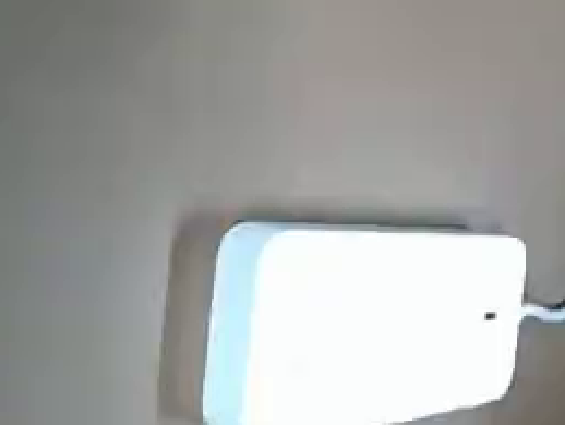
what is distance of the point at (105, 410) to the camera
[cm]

In this image, the depth of the point at (105, 410) is roughly 31.7 centimetres.

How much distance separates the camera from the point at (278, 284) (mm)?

Looking through the camera, the point at (278, 284) is about 326 millimetres away.

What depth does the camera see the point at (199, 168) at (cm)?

Looking through the camera, the point at (199, 168) is about 33.2 centimetres away.

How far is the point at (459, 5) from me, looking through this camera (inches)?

From the lens, the point at (459, 5) is about 16.8 inches away.

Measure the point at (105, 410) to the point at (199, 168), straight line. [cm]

In the real scene, the point at (105, 410) and the point at (199, 168) are separated by 9.5 centimetres, point to point.

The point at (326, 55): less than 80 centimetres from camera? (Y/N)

Y

